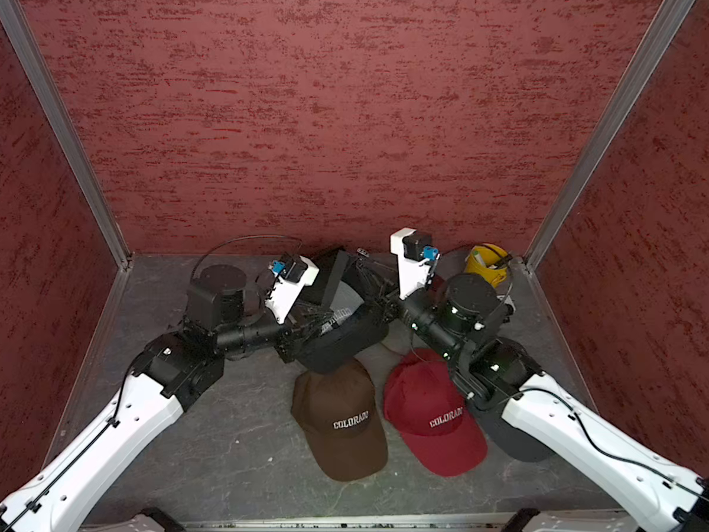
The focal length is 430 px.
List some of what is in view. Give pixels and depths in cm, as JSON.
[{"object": "red baseball cap front", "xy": [428, 410], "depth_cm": 85.6}]
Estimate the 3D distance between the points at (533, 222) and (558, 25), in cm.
50.6
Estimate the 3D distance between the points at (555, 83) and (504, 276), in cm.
43.9
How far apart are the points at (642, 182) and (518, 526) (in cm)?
71.1
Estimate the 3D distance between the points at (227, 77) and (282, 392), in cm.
67.7
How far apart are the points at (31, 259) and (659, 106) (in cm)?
127.5
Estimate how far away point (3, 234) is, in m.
0.785
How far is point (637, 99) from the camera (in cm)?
88.1
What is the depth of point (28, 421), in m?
0.849
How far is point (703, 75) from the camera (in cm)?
73.5
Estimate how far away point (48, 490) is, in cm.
40.9
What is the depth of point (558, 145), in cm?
100.1
